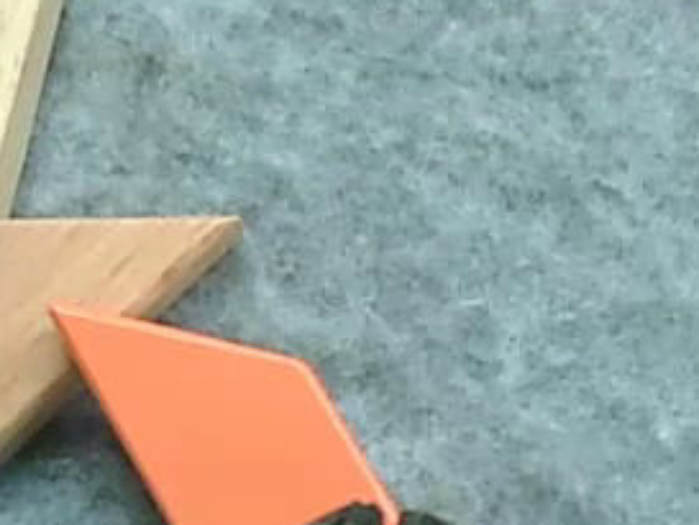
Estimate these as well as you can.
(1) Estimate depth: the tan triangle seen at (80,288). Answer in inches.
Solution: 6.5 in
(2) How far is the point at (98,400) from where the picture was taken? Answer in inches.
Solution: 6.0 in
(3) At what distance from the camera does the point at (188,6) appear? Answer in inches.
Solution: 7.6 in
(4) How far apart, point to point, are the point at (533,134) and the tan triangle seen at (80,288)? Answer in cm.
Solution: 7.3 cm
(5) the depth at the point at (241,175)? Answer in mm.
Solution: 181 mm
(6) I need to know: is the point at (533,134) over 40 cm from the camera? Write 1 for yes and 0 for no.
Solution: 0
